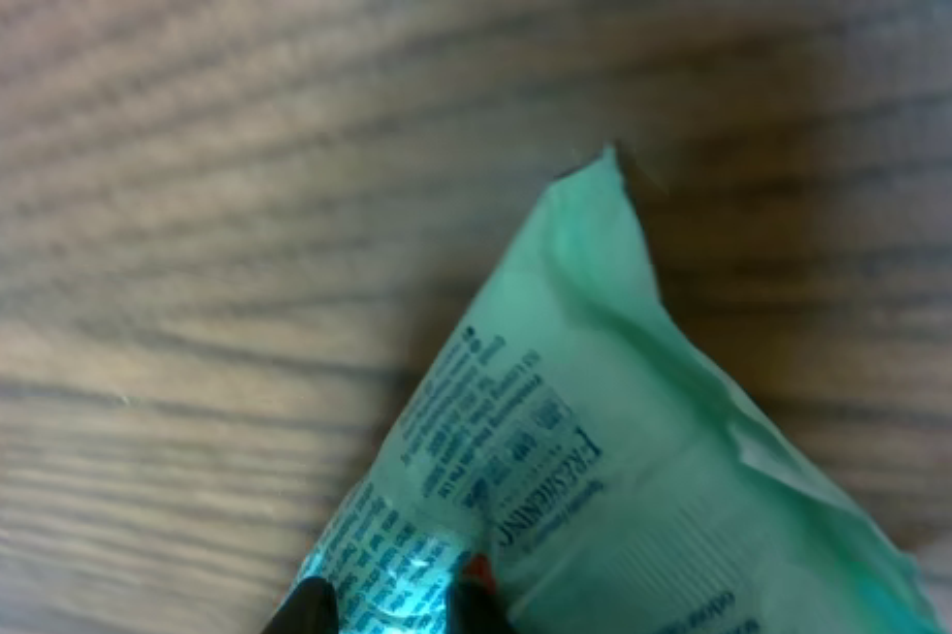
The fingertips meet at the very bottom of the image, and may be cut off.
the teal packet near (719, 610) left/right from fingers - 38 mm to the right
